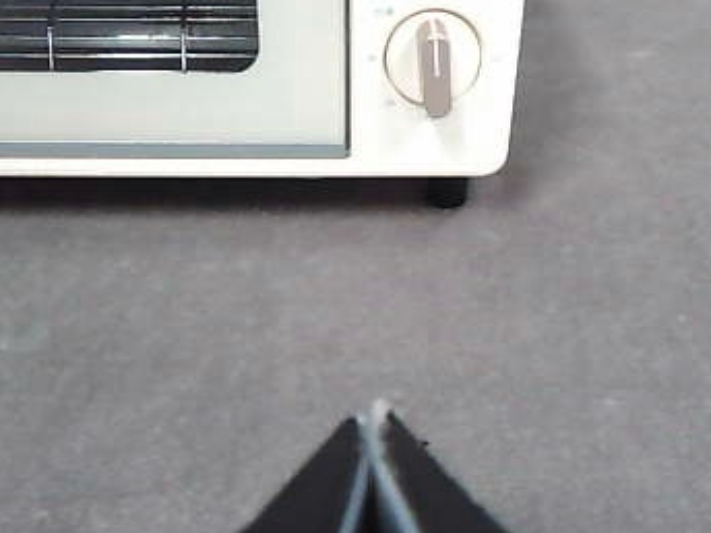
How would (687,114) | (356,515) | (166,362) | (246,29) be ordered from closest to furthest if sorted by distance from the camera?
(356,515), (166,362), (246,29), (687,114)

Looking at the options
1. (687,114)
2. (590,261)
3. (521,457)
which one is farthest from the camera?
(687,114)

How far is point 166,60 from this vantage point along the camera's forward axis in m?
0.359

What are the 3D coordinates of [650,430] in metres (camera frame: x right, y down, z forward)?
(0.096, 0.054, 0.302)

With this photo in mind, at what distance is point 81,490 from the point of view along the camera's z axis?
275mm

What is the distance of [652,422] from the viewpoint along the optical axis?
0.305 meters

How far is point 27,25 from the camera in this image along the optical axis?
1.158ft

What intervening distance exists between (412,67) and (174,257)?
4.77 inches

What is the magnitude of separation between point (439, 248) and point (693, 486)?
14.5 centimetres

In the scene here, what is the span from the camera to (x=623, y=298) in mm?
361

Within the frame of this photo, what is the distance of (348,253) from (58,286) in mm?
113

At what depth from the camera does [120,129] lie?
37.4 centimetres

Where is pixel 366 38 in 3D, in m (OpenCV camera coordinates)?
(0.004, -0.086, 0.348)

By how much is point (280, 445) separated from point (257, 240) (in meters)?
0.117

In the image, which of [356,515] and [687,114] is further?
[687,114]

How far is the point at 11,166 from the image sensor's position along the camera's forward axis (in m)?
0.378

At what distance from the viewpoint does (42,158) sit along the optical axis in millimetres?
375

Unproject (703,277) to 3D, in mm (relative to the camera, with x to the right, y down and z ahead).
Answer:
(141, 5, 375)

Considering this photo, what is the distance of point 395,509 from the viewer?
0.335 ft

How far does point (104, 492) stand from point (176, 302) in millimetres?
93

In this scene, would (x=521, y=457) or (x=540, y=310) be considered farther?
(x=540, y=310)

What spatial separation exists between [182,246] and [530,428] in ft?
0.533

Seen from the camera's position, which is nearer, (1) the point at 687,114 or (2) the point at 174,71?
(2) the point at 174,71
